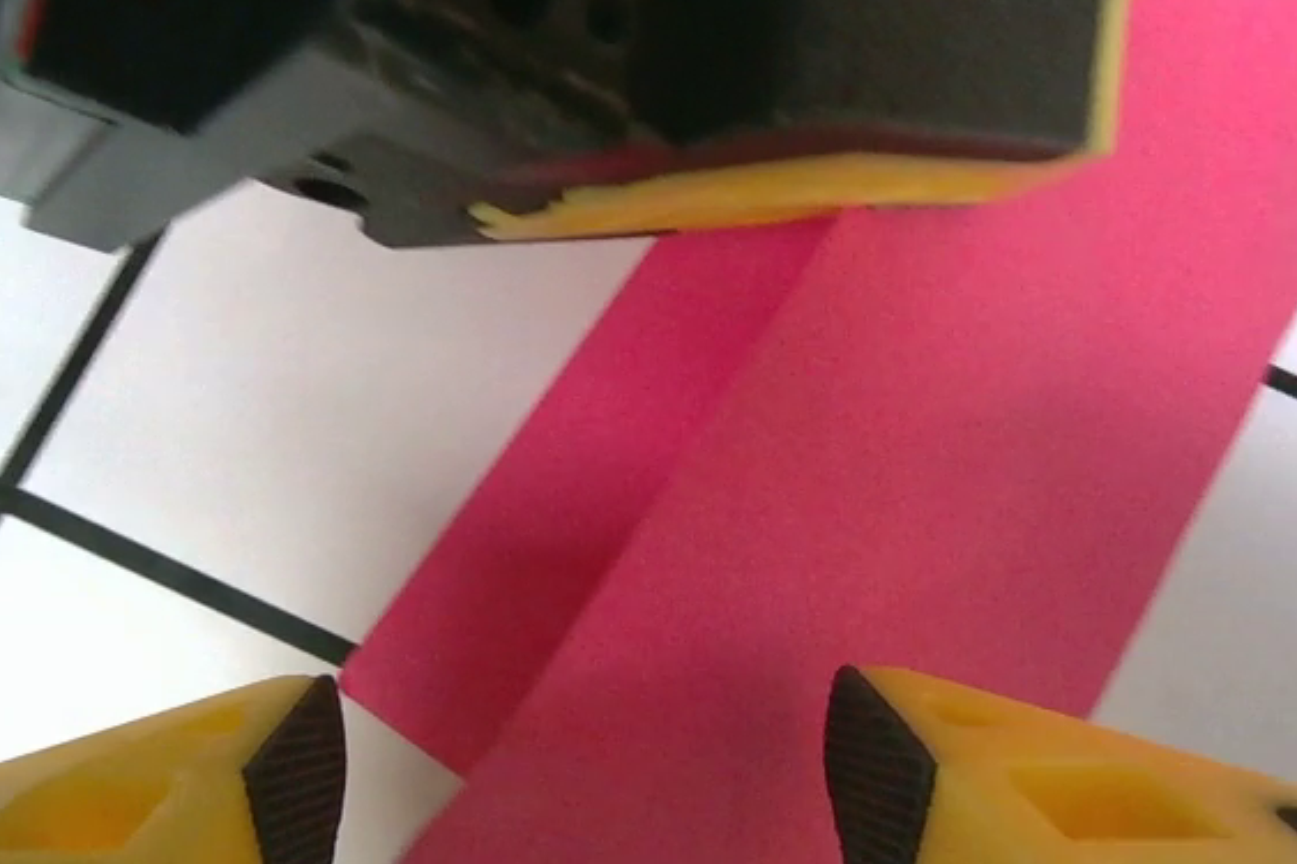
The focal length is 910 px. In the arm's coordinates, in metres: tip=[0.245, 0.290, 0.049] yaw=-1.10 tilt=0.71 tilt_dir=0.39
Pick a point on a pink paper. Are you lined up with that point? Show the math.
Pink paper: pixel (478, 623)
Where the gripper would land if it went straight down: (567, 693)
Gap right in the picture ≈ -0.013 m
Gap up in the picture ≈ 0.010 m
Picture right, in the arm's axes = (cos(yaw), sin(yaw)) = (cos(-1.10), sin(-1.10)) = (0.454, -0.891)
Picture up, in the arm's axes = (-sin(yaw), cos(yaw)) = (0.891, 0.454)
Move = gap right × picture right + gap up × picture up = -0.013 × (0.454, -0.891) + 0.010 × (0.891, 0.454) = (0.003, 0.016) m
Target = tip + move = (0.245, 0.290) + (0.003, 0.016) = (0.248, 0.306) m
Distance to move = √(0.003² + 0.016²) = 0.016 m
Lined up (within 0.02 m)? 0.016 < 0.02, so yes
